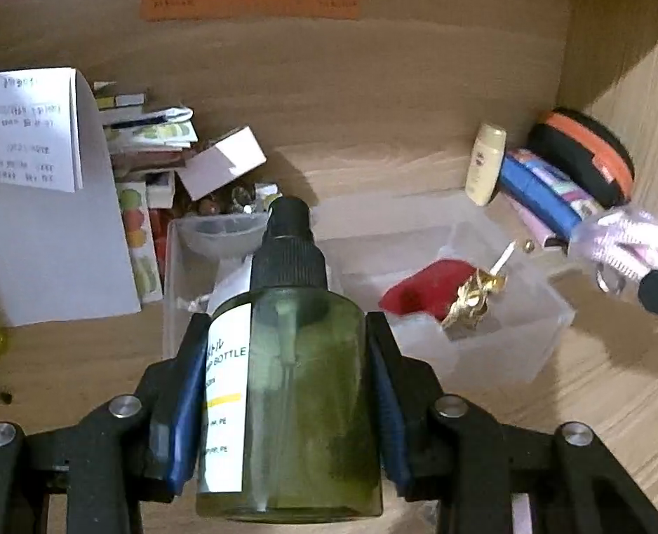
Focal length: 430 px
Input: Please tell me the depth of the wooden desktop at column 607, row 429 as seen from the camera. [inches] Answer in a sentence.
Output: The depth of the wooden desktop at column 607, row 429 is 10.6 inches.
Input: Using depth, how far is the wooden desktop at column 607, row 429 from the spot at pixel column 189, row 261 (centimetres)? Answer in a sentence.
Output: The distance from the wooden desktop at column 607, row 429 to the spot at pixel column 189, row 261 is 36.2 centimetres.
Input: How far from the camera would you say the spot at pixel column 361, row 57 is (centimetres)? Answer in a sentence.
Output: The spot at pixel column 361, row 57 has a depth from the camera of 39.6 centimetres.
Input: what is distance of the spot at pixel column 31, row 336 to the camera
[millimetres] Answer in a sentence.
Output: The spot at pixel column 31, row 336 appears at a camera distance of 289 millimetres.
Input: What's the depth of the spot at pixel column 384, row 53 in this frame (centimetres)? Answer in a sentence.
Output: The spot at pixel column 384, row 53 sits 40.2 centimetres from the camera.
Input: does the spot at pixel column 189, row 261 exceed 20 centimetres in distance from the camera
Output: yes
